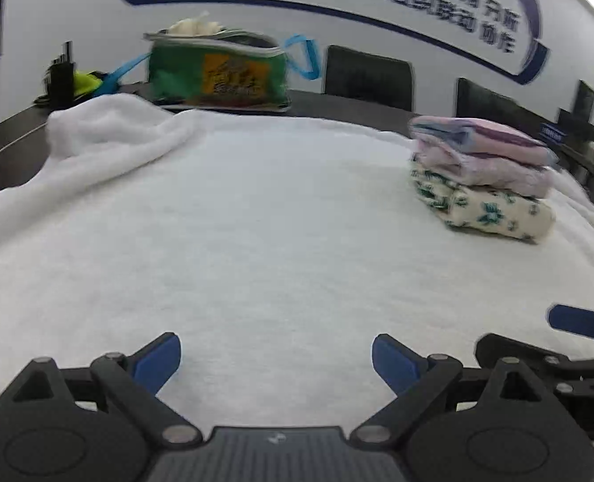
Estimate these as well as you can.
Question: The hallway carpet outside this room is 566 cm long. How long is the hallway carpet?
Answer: 566 cm

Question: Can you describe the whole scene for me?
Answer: Black robot grippers with blue pads reach over a table spread with a white cloth. Folded fabrics are piled on the right, and a green bag with blue handles sits at the back. Behind the table are dark chairs and a pale wall with Chinese lettering.

Question: The spot at x=209, y=79 from the green bag at x=218, y=72, distance in cm?
Answer: 2.2

Question: Find the depth of the spot at x=460, y=274. Report lengths in cm.
Answer: 25.8

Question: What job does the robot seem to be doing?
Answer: Probably folding and stacking cloths

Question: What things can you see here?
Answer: There is a table covered with a white cloth, a stack of folded fabrics, a green bag with blue handles, some dark chairs, a wall with lettering, and black grippers with blue pads.

Question: What depth does the camera see the spot at x=424, y=103 at in cm?
Answer: 255.7

Question: How far away from the viewer does the white towel at x=260, y=223 sit in cm?
Answer: 27.0

